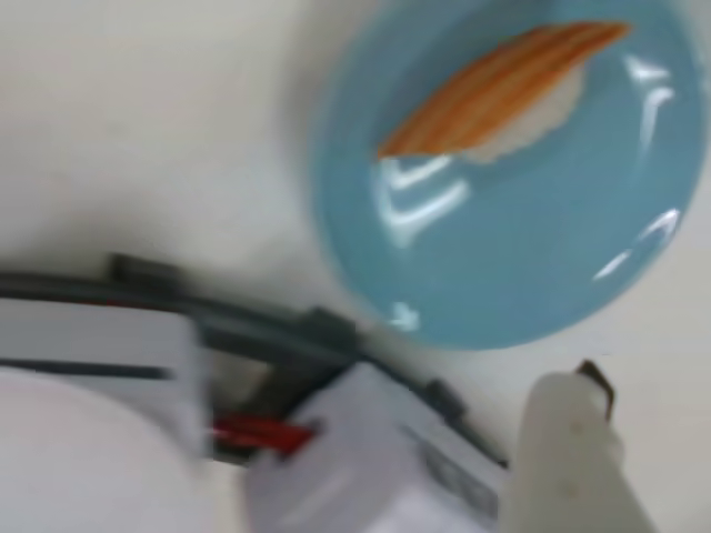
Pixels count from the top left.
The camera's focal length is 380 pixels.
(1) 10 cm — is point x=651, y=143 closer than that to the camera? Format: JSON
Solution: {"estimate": false}
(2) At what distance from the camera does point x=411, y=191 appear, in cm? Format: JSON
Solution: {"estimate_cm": 18}
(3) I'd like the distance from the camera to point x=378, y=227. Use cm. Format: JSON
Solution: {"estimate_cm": 18}
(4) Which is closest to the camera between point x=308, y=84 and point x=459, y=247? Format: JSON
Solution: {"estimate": "point x=308, y=84"}
